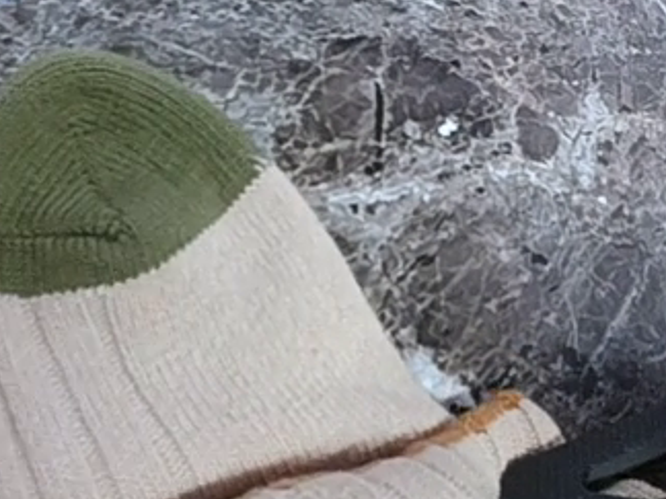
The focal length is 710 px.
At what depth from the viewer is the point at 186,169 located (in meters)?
0.129

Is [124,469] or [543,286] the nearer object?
[124,469]

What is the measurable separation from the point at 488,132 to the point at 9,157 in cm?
11.7

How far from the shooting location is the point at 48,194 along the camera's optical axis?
0.116 metres

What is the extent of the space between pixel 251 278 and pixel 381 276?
1.24 inches

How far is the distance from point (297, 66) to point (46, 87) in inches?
2.41

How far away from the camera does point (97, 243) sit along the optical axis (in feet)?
0.392

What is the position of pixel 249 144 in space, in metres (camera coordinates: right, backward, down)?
(-0.017, -0.140, -0.021)

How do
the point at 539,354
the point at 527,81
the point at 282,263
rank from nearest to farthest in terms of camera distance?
the point at 282,263 < the point at 539,354 < the point at 527,81

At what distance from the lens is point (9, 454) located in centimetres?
10.1

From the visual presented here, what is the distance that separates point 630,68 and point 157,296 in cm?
17.9

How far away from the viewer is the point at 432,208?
0.528 feet

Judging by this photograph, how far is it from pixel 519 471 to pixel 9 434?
0.089 m

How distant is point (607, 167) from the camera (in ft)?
0.639

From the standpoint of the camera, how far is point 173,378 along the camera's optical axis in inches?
4.60

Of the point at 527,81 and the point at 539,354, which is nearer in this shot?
the point at 539,354

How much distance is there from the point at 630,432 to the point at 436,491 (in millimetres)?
38

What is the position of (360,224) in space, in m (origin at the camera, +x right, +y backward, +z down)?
(0.006, -0.151, -0.005)

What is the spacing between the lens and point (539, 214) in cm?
17.5

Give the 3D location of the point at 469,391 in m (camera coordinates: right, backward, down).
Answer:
(0.029, -0.147, 0.030)

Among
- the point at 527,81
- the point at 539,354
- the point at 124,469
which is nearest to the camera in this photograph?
the point at 124,469

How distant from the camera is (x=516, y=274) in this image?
164 millimetres
